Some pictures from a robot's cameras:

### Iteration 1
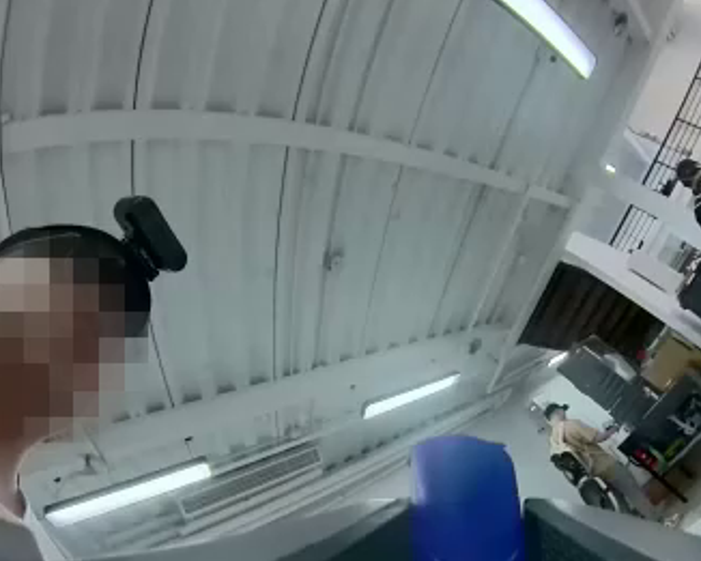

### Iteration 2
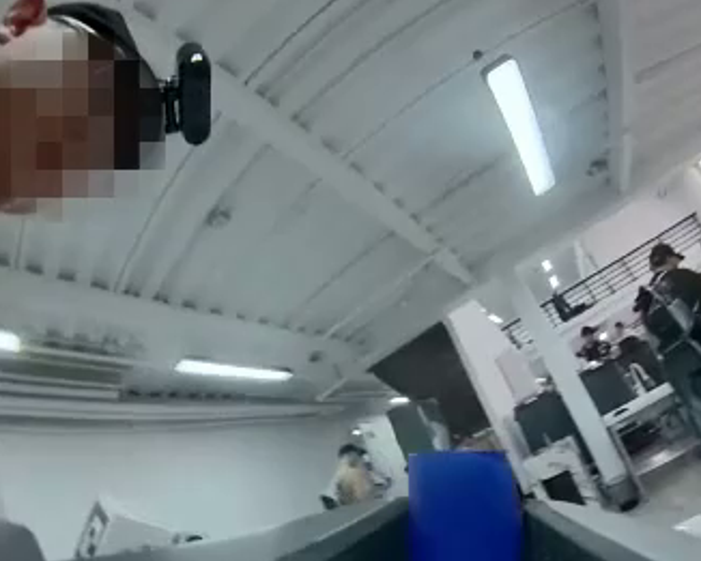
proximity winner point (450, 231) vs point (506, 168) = point (506, 168)
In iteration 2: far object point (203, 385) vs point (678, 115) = point (203, 385)
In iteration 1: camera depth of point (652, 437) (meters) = 1.9
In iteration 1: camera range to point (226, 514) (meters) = 2.2
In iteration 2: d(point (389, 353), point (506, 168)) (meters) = 2.7
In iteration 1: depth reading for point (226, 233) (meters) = 1.7
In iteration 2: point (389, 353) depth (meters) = 4.2
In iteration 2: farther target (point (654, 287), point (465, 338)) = point (465, 338)
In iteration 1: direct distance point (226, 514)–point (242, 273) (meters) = 1.9
